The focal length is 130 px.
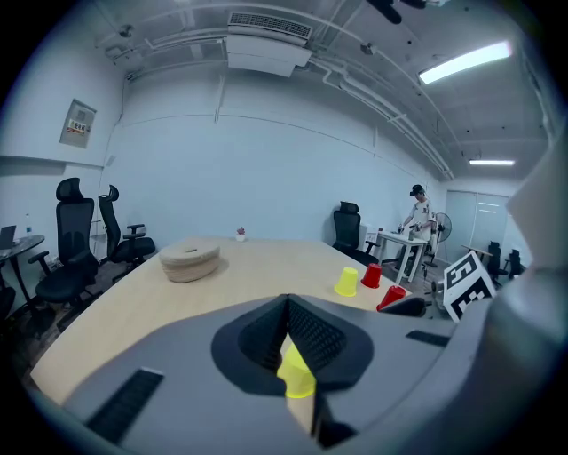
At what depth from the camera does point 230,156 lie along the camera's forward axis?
148.2 centimetres

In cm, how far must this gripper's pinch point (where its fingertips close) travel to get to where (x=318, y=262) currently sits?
54.5

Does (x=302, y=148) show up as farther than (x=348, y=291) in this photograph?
Yes

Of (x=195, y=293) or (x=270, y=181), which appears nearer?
(x=195, y=293)

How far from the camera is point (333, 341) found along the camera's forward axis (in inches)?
2.24

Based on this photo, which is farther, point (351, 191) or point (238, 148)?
point (351, 191)

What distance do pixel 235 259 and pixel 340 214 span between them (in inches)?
64.43

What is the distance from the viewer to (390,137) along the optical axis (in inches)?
77.66

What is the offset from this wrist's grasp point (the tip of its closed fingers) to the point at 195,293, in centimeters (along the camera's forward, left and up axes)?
(19.8, 24.9, -12.4)

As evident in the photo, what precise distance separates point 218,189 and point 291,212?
0.991 meters

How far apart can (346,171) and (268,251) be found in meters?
1.878

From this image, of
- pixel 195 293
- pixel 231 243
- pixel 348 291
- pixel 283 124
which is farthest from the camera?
pixel 283 124

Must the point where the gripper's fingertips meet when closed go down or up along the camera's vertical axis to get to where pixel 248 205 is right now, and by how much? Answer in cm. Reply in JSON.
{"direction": "up", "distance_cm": 35.4}

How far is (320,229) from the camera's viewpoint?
1.975 metres

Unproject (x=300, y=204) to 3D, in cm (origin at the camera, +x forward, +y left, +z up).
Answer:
(181.7, -23.1, 33.8)

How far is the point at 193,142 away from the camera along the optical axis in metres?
1.326

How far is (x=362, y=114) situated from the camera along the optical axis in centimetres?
175.5

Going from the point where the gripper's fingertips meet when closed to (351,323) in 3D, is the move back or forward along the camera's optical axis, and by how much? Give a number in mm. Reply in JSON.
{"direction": "back", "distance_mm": 50}

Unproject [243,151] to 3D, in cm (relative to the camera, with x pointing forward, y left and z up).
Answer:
(150.8, 50.4, 98.0)

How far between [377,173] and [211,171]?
104.98 inches

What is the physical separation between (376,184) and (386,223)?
82.9 centimetres

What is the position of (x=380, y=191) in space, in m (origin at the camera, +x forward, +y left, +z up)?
(2.111, -1.785, 0.700)

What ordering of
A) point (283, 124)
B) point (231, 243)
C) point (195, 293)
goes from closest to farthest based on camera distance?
point (195, 293) → point (231, 243) → point (283, 124)

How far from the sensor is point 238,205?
1.626 metres

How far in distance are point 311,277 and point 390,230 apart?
2.840 meters

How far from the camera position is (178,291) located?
11.66 inches

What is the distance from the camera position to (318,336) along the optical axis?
0.211 feet
